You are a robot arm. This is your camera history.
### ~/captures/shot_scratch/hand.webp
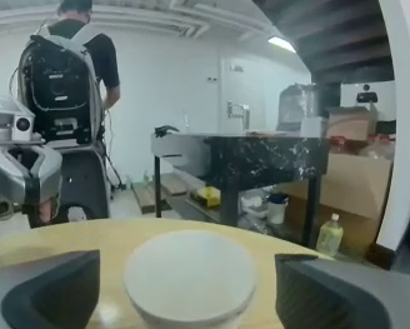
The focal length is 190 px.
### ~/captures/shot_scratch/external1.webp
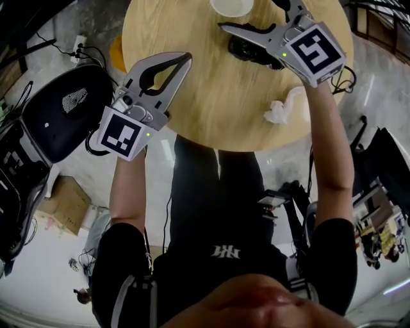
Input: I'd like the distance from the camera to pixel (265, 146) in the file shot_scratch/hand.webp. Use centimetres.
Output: 52 cm
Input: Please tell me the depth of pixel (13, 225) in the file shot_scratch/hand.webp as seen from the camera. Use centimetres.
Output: 133 cm
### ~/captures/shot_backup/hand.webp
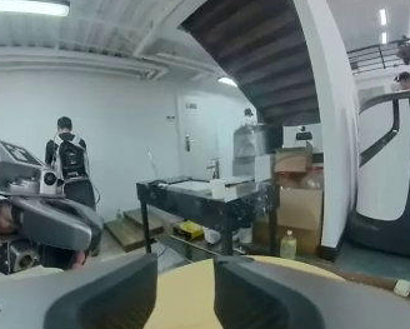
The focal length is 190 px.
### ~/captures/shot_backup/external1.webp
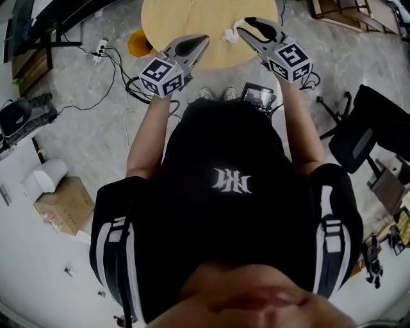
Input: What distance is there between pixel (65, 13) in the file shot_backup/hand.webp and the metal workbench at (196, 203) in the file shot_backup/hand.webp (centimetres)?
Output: 203 cm
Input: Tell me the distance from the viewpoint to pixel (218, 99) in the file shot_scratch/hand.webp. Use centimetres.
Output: 320 cm
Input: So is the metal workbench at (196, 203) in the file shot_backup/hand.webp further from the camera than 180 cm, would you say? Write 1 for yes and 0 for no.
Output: 0
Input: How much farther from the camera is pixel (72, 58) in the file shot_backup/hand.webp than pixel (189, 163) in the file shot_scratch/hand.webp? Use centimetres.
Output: 126 cm
